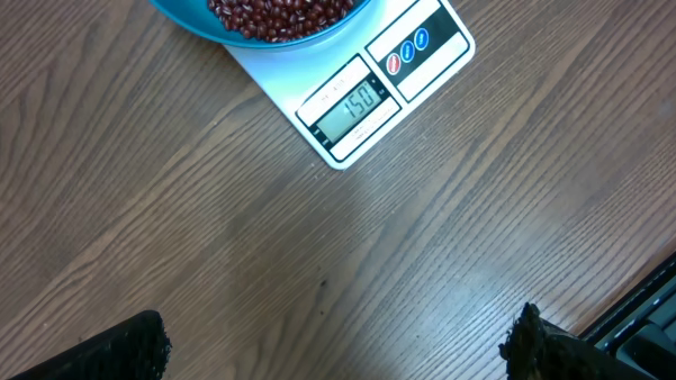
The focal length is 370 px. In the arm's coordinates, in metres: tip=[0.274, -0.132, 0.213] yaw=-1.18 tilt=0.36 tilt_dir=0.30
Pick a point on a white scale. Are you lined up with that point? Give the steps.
White scale: pixel (350, 80)
Where the gripper would land: (335, 217)
Gap right in the picture ≈ 0.011 m
Gap up in the picture ≈ 0.111 m
Picture right, in the arm's axes = (cos(yaw), sin(yaw)) = (cos(-1.18), sin(-1.18)) = (0.381, -0.925)
Picture up, in the arm's axes = (-sin(yaw), cos(yaw)) = (0.925, 0.381)
Move = gap right * picture right + gap up * picture up = 0.011 * (0.381, -0.925) + 0.111 * (0.925, 0.381) = (0.107, 0.032) m
Goal = tip + move = (0.274, -0.132) + (0.107, 0.032) = (0.381, -0.100) m
Length of the move = sqrt(0.107^2 + 0.032^2) = 0.112 m
Lined up (within 0.02 m)? 0.112 >= 0.02, so no
